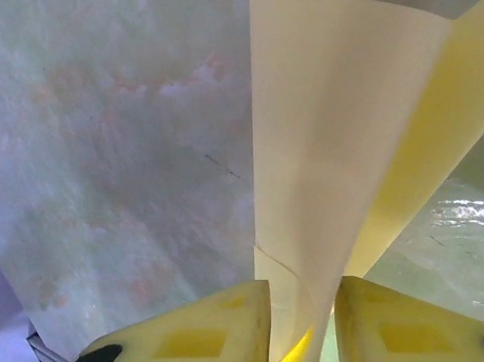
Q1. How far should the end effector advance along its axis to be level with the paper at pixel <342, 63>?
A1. Along the tool axis, the paper at pixel <342, 63> sits beyond the tool tip by 4.0 centimetres.

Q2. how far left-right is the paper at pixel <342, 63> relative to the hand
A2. The lateral offset of the paper at pixel <342, 63> from the gripper fingertips is 1.1 centimetres to the right.

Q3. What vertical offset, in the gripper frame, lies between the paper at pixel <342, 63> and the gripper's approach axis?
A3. In the end effector frame, the vertical misalignment between the approach axis and the paper at pixel <342, 63> is 4.4 centimetres up.

